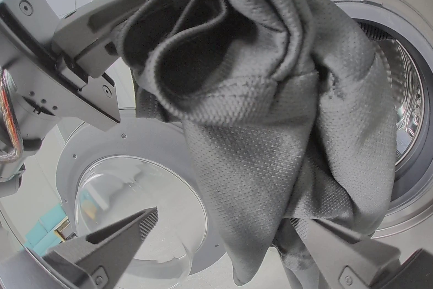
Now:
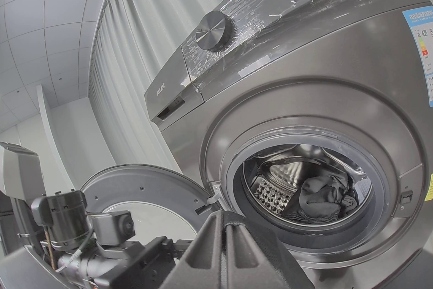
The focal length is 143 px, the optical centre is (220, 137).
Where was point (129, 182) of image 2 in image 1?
[109, 129]
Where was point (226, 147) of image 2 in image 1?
hidden
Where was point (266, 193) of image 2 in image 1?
hidden
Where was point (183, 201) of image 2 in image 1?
[178, 150]
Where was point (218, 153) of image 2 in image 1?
hidden
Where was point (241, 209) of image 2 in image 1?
hidden
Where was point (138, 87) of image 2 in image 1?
hidden
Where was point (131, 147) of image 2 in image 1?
hidden
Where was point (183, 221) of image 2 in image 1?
[180, 179]
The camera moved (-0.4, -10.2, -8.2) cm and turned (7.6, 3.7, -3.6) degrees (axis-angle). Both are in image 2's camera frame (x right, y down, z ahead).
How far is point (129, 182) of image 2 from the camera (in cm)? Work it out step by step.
In image 1: (109, 129)
Lens distortion: too large to triangulate
Depth ≈ 28.6 cm
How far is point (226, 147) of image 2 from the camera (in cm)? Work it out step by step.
In image 1: hidden, so can't triangulate
Depth ≈ 28.3 cm
